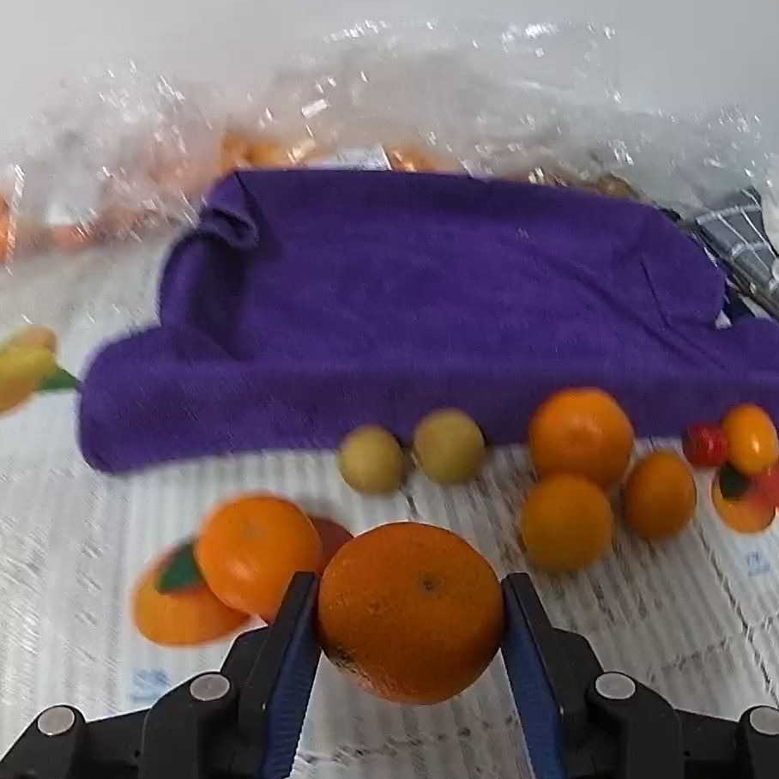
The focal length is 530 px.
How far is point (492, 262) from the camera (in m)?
0.31
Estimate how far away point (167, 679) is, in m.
0.14
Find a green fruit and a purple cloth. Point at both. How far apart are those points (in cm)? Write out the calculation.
Green fruit: pixel (449, 443), depth ≈ 19.3 cm
Purple cloth: pixel (325, 304), depth ≈ 26.3 cm
Difference across the image ≈ 9.4 cm
Depth difference = 26.3 - 19.3 = 7.0 cm
Total distance = √(difference across the image² + depth difference²) = √(9.4² + 7.0²) = 11.7 cm
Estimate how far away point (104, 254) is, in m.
0.28
